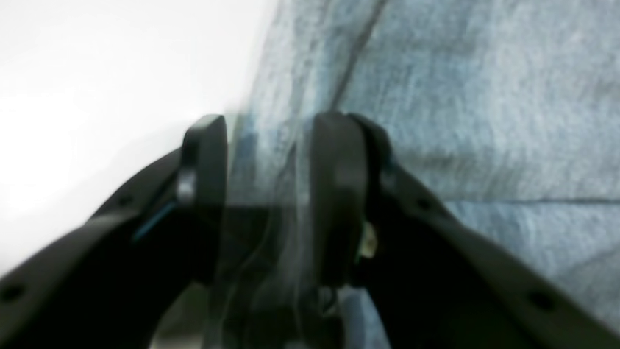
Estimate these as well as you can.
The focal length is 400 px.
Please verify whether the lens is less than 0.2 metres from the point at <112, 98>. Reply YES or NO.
YES
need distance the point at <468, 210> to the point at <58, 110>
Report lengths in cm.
12.9
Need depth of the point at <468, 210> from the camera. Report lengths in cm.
13.5
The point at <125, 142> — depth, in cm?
11.4
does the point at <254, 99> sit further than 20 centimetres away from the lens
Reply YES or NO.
NO
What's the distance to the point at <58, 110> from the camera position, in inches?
4.2
